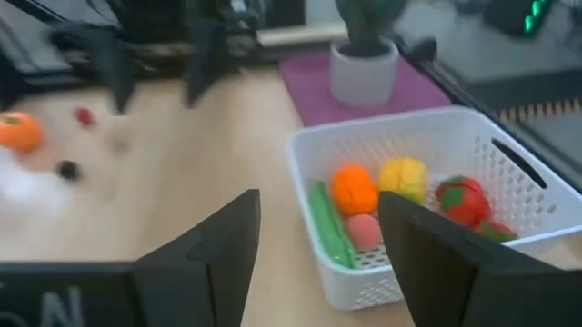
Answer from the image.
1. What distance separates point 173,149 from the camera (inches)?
16.2 in
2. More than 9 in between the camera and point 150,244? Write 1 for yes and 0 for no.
1
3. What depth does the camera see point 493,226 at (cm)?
25.5 cm
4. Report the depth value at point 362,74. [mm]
427 mm
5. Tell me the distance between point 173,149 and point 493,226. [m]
0.383 m
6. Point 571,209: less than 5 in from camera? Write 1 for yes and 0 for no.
0
